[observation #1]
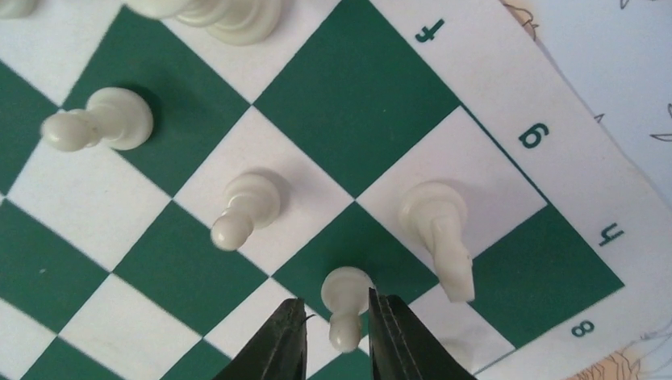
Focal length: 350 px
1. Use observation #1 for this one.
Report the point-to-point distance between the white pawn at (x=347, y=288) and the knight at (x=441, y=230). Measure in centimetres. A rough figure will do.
About 4cm apart.
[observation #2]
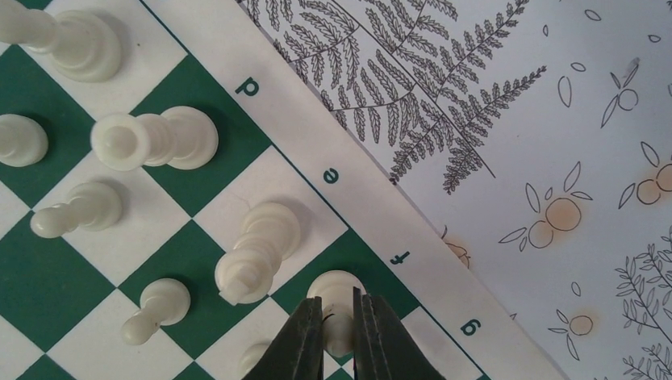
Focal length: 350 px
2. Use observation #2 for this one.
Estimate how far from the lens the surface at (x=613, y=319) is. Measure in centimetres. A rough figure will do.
I'd say 12cm.
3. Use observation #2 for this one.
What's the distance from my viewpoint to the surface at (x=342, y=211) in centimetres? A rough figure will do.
About 11cm from the camera.
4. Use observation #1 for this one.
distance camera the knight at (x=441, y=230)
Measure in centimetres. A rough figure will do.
Estimated at 7cm.
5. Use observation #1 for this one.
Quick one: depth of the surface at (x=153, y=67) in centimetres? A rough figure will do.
About 9cm from the camera.
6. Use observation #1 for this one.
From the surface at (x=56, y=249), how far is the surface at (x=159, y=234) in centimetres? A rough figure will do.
My estimate is 4cm.
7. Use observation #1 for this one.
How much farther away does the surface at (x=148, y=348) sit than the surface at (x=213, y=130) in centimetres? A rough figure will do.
I'd say 3cm.
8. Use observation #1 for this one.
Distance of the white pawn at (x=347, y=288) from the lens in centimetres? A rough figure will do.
10cm from the camera.
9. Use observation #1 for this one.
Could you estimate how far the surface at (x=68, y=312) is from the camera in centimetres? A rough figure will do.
12cm.
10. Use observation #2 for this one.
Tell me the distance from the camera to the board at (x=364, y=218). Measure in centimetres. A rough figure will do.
12cm or so.
